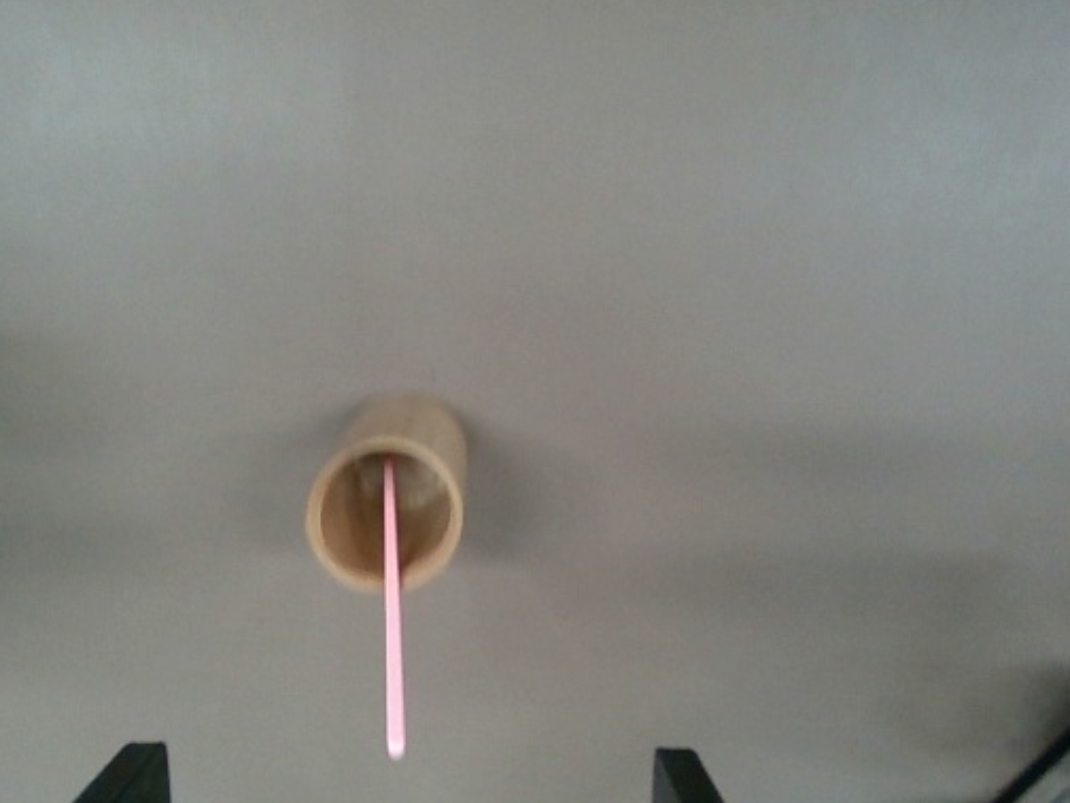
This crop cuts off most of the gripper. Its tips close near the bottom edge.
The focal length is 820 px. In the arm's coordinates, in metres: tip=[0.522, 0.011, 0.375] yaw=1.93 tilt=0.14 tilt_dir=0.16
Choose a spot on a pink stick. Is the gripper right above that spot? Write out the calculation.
Pink stick: at (395, 725)
Spot straight below the gripper: (467, 412)
Offset right in the picture ≈ -0.027 m
Offset up in the picture ≈ -0.099 m
Picture right, in the arm's axes = (cos(yaw), sin(yaw)) = (cos(1.93), sin(1.93)) = (-0.352, 0.936)
Picture up, in the arm's axes = (-sin(yaw), cos(yaw)) = (-0.936, -0.352)
Move = offset right * picture right + offset up * picture up = -0.027 * (-0.352, 0.936) + (-0.099) * (-0.936, -0.352) = (0.102, 0.010) m
New position = tip + move = (0.522, 0.011) + (0.102, 0.010) = (0.624, 0.021) m
Length of the move = sqrt(0.102^2 + 0.010^2) = 0.102 m
Lined up (within 0.02 m)? 0.102 >= 0.02, so no
